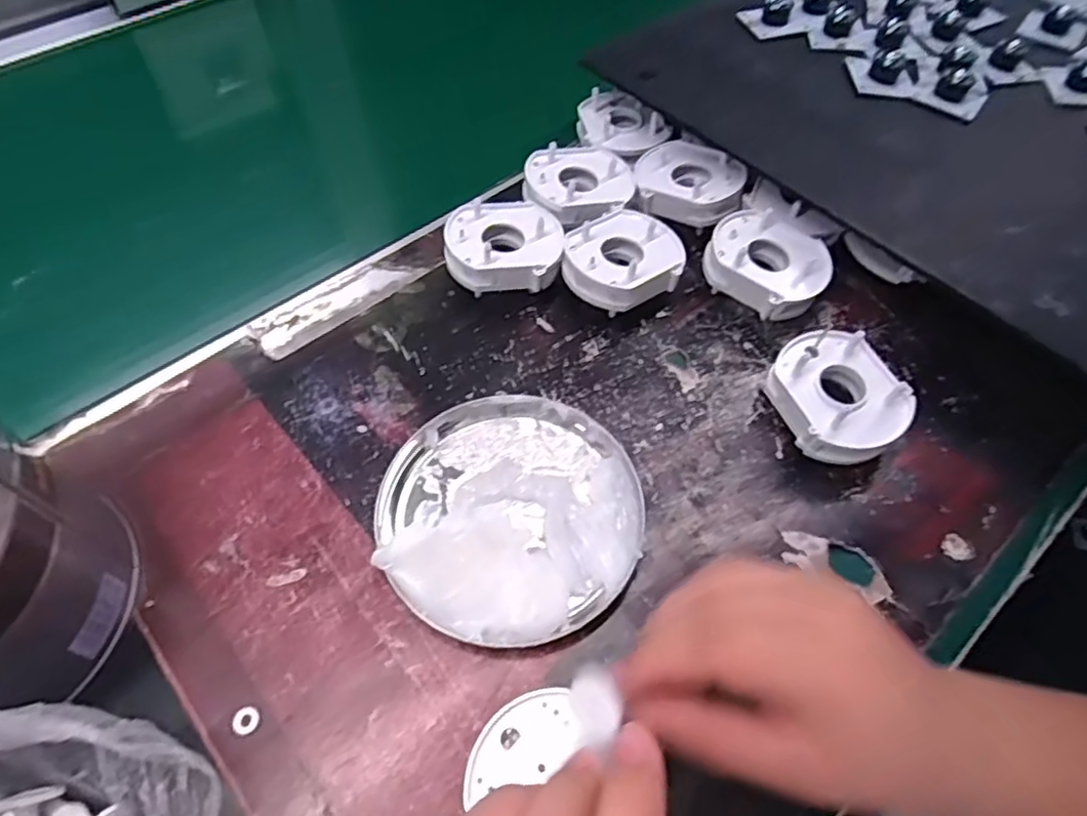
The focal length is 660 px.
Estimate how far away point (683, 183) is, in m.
0.417
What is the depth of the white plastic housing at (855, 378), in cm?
34.9
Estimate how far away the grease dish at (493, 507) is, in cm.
32.1
